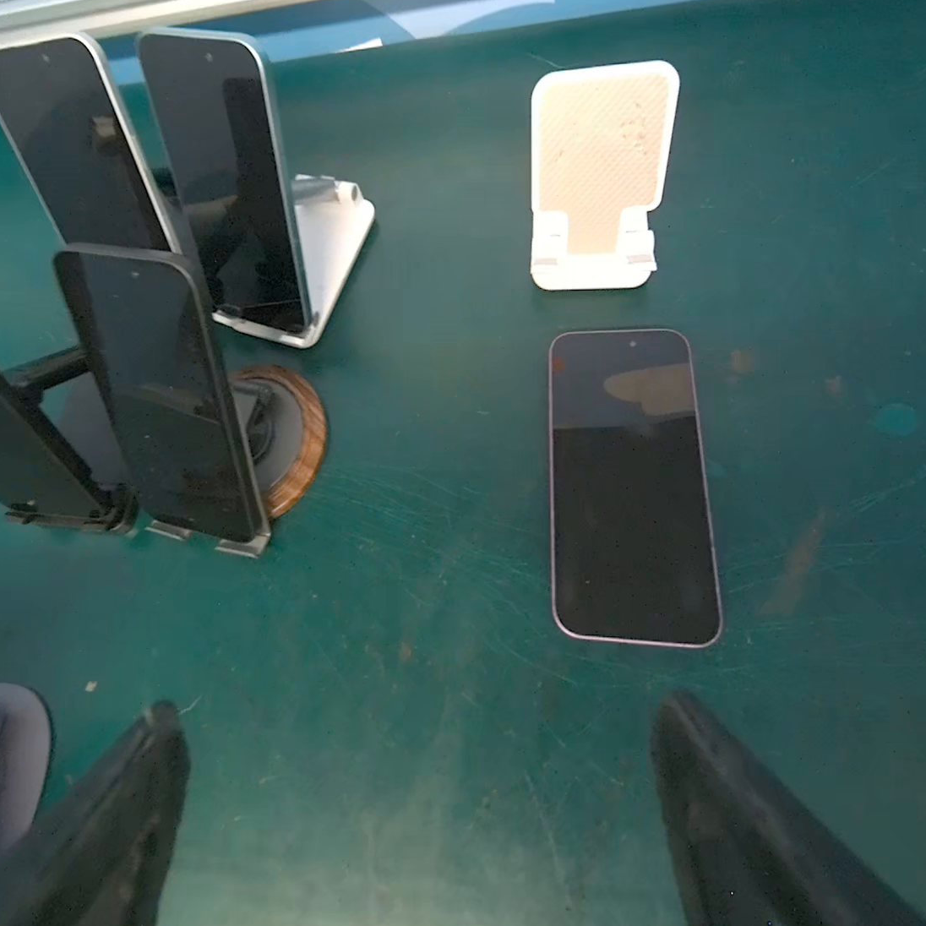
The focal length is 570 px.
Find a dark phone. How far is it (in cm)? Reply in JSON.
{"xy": [135, 294], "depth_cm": 22.8}
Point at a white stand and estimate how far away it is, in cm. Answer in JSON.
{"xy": [332, 206], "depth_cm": 37.8}
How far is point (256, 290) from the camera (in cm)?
32.7
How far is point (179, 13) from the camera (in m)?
0.421
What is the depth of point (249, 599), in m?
0.299
